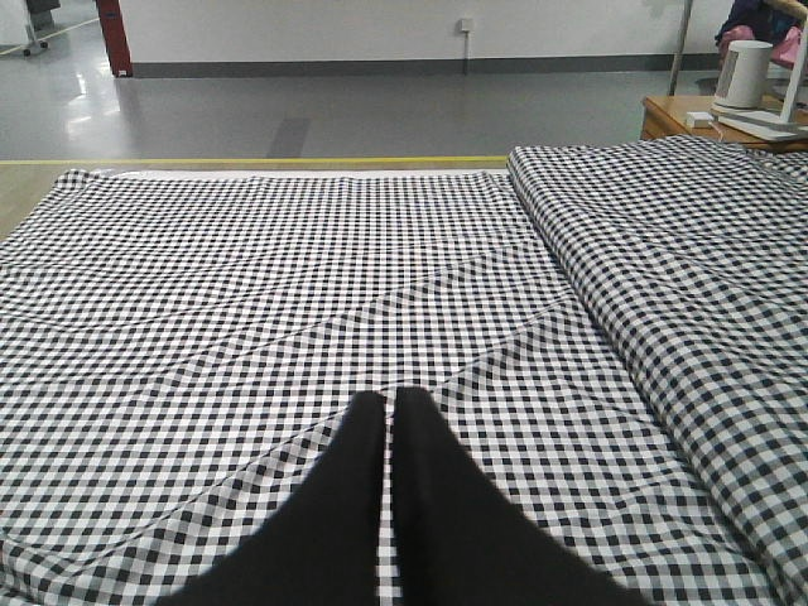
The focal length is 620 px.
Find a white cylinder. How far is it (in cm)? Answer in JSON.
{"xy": [739, 91], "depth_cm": 183.1}
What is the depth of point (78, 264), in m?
1.115
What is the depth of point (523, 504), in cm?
64.2
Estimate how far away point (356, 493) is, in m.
0.081
